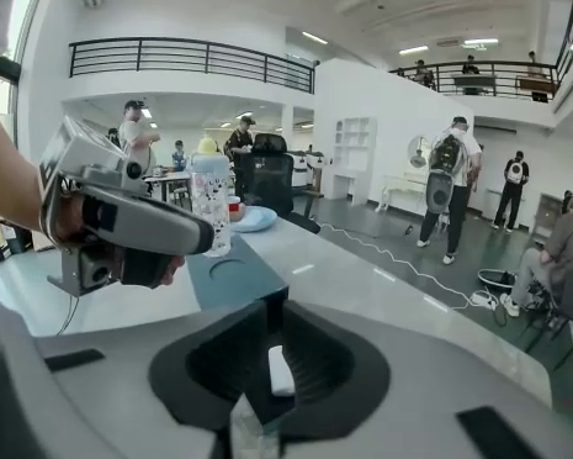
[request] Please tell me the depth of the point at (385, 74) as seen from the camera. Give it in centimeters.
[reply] 290.6 cm
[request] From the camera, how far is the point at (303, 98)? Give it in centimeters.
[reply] 453.8 cm
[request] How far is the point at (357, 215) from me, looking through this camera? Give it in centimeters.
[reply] 328.6 cm
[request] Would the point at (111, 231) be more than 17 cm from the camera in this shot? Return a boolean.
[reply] False
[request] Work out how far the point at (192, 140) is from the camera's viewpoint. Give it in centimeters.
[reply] 442.1 cm
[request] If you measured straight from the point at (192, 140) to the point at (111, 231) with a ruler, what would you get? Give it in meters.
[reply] 5.560 m
